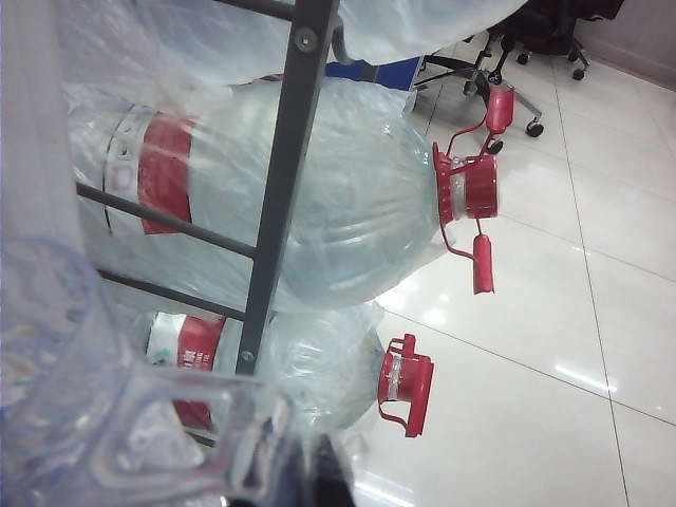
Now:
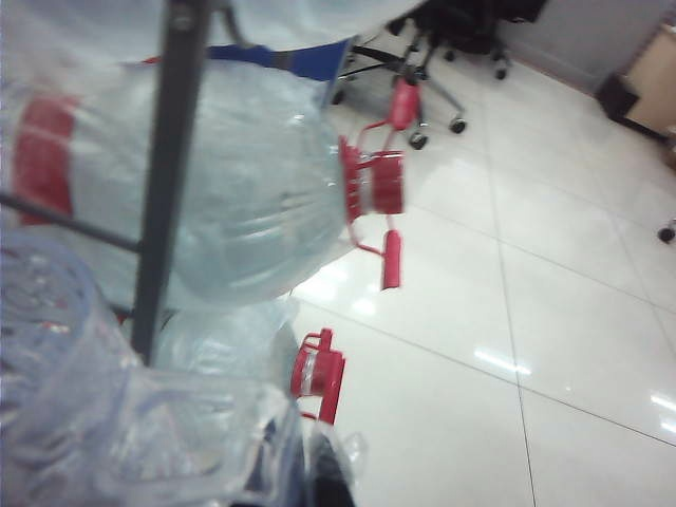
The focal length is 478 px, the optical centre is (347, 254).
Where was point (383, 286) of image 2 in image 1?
[476, 290]
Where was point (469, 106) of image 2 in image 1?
[545, 108]
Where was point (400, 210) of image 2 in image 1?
[494, 214]
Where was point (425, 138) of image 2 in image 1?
[500, 143]
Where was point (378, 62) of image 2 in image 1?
[449, 70]
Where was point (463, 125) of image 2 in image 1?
[540, 128]
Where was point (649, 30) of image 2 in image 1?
out of view
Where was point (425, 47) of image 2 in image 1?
[498, 51]
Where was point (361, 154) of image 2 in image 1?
[454, 160]
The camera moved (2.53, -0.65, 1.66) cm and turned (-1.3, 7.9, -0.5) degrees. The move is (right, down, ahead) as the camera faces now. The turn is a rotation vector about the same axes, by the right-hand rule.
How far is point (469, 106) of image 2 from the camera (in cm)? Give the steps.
In image 1: (545, 108)
Lens distortion: small
Corrected for the turn = (545, 108) rotated by (1.3, -7.9, 0.5) degrees = (474, 104)
Shift in x = 474 - 469 = 5 px, too small to triangulate
Depth by eye ~ 247.8 cm
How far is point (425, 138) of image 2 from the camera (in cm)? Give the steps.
In image 1: (500, 143)
Lens distortion: small
Corrected for the turn = (500, 143) rotated by (1.3, -7.9, 0.5) degrees = (432, 136)
Shift in x = 432 - 425 = 7 px, too small to triangulate
Depth by eye ~ 189.8 cm
